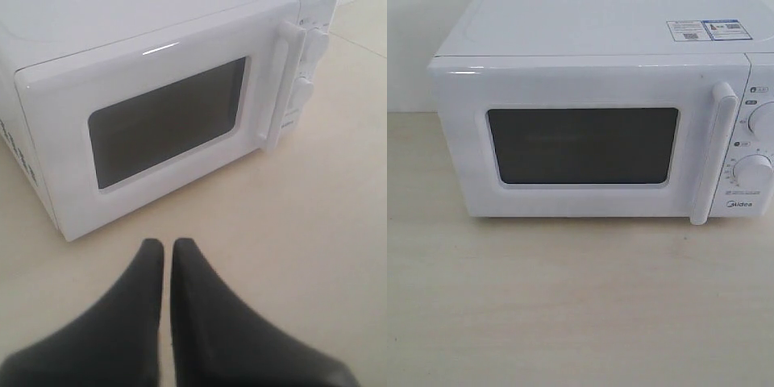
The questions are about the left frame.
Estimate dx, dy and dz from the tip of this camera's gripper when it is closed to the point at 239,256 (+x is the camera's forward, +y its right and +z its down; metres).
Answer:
(0.384, 0.061, 0.052)

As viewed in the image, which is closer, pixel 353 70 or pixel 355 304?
pixel 355 304

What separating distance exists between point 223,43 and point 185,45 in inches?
1.88

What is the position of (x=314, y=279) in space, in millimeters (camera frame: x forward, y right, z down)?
(490, 144, 103)

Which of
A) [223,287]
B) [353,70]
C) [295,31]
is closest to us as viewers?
[223,287]

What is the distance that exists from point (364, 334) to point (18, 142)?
45.1cm

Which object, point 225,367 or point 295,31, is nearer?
point 225,367

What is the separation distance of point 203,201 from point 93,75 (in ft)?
0.86

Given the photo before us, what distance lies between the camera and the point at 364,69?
0.83 meters

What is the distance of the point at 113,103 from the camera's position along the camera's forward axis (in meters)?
0.39

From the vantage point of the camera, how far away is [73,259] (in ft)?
1.60

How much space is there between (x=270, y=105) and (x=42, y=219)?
34.4 centimetres

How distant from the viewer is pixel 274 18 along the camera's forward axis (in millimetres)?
436

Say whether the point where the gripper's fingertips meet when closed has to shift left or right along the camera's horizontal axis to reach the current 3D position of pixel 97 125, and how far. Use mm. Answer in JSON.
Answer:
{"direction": "left", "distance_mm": 95}

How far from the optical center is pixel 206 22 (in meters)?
0.40

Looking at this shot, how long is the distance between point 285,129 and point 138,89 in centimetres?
33.0

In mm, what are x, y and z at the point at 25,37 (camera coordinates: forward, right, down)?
(369, -161, -149)

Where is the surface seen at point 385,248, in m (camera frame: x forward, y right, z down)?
(0.529, 0.245, 0.070)

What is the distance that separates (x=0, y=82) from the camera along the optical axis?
40.5 cm

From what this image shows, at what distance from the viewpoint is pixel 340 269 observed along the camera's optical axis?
1.651 ft

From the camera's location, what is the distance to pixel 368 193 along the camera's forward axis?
23.44 inches

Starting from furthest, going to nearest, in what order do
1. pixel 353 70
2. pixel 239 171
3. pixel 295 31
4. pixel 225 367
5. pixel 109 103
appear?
1. pixel 353 70
2. pixel 239 171
3. pixel 295 31
4. pixel 109 103
5. pixel 225 367

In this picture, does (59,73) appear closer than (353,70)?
Yes

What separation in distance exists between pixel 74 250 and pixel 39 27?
262mm

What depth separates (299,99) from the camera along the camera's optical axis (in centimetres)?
60.3

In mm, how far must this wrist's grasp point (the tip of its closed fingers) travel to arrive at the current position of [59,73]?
280

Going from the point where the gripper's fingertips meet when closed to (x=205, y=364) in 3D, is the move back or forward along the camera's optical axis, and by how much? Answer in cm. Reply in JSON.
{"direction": "back", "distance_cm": 6.4}
